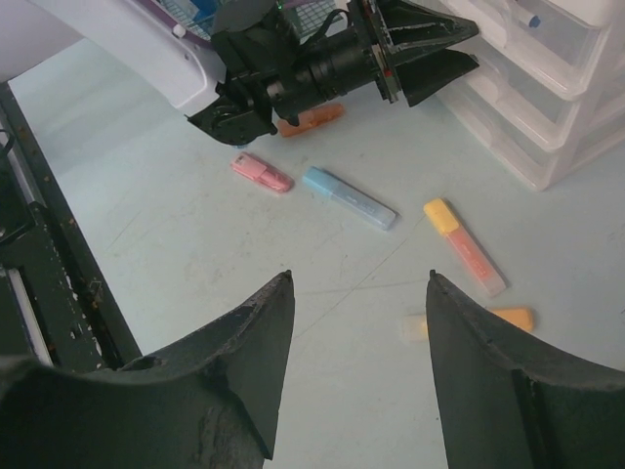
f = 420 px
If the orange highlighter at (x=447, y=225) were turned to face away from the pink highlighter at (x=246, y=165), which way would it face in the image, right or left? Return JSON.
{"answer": "right"}
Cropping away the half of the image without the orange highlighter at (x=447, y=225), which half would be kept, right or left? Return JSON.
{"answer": "right"}
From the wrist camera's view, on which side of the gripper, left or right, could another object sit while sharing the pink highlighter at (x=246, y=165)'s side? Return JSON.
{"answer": "left"}
